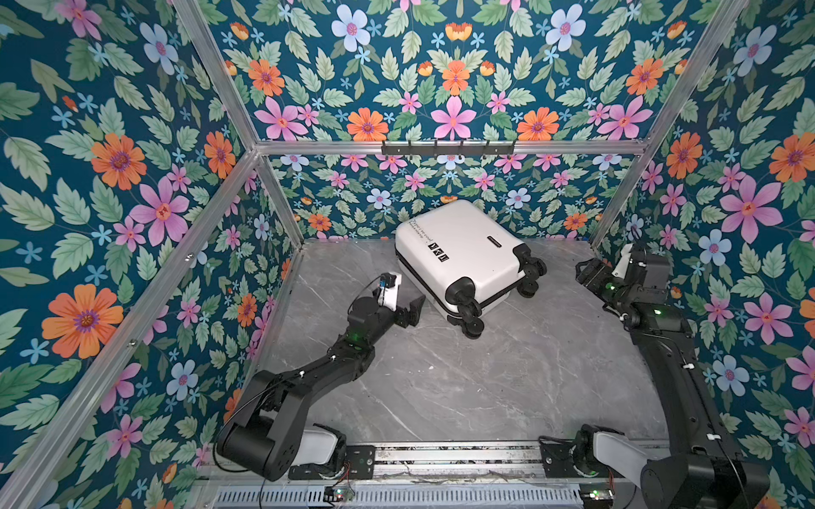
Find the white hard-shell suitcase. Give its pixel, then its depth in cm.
(460, 254), 90.1 cm
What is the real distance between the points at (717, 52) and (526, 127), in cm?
44.9
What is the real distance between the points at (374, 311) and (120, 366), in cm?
43.3
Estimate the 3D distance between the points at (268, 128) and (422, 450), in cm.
99.2
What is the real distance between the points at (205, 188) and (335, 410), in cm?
65.8
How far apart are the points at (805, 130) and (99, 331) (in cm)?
130.0
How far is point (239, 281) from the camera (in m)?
0.912
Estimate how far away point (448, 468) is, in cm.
74.6
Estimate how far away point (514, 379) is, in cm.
88.5
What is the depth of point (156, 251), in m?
0.642
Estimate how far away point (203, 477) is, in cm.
74.0
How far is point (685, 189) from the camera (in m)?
0.830
